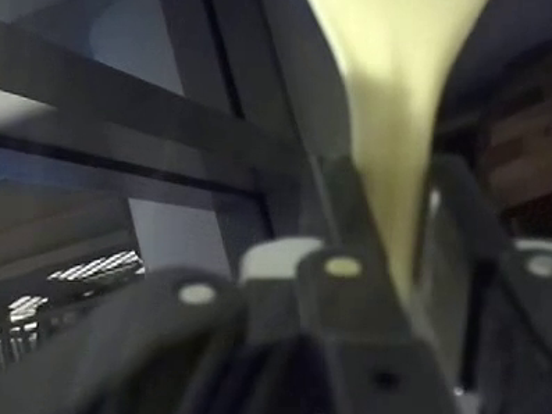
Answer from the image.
the spot at column 288, row 329 depth value - 12.4 centimeters
distance from camera to the spot at column 110, row 168 - 77.0 centimeters
camera depth of the spot at column 367, row 413 - 9.5 centimeters
farther from viewpoint the spot at column 387, row 135 vs the spot at column 529, row 204 - the spot at column 529, row 204
the spot at column 495, row 317 z-depth - 13.0 centimeters
